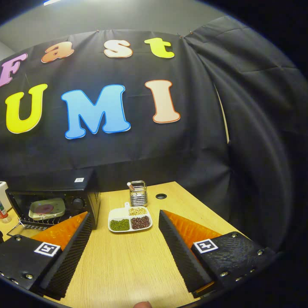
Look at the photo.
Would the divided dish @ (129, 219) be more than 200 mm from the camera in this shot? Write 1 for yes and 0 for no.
1
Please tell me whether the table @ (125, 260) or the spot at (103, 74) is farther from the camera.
the spot at (103, 74)
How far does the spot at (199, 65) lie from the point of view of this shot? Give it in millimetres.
822 mm
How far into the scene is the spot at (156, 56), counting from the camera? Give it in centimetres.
73.3 cm
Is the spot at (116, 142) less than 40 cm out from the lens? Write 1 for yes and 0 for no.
0
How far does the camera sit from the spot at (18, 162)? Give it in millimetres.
531 mm
